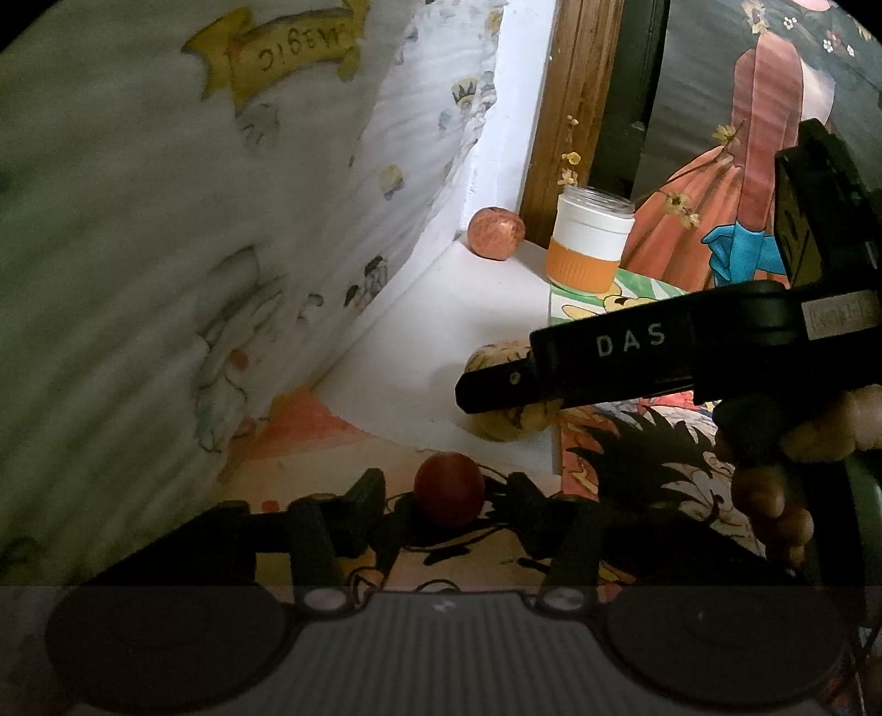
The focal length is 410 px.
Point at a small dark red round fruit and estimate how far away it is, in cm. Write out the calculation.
Position in the image: (450, 496)
Edges: (449, 452), (449, 530)
Size in pixels = 530 - 452 = 78 px
True size ≈ 3.1 cm
Distance from the camera = focal length * true size / size in pixels = 410 * 3.1 / 78 = 16.3 cm
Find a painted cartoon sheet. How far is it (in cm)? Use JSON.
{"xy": [480, 557], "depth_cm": 15.0}
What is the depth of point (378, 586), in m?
0.133
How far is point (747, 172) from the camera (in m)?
0.514
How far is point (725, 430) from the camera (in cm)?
13.9
